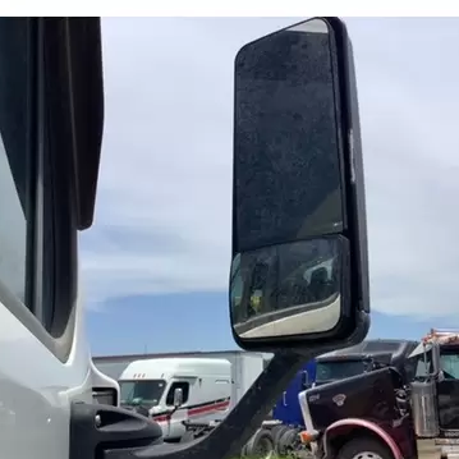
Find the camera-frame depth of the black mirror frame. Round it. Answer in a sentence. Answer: It's roughly 2.3 metres from the lens.
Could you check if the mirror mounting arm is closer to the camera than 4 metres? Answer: Yes
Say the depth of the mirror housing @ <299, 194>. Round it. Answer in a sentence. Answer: It's about 2.4 metres away.
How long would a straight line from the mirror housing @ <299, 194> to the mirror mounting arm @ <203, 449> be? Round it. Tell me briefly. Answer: Straight line: 0.7 metres.
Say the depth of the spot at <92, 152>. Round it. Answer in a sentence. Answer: I'd say 3.1 metres.
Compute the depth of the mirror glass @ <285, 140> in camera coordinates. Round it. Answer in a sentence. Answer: That's 2.4 metres.
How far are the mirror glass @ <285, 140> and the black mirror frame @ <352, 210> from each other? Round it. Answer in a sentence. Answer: They're about 0.2 metres apart.
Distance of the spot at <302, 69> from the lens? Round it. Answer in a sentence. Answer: I'd say 2.4 metres.
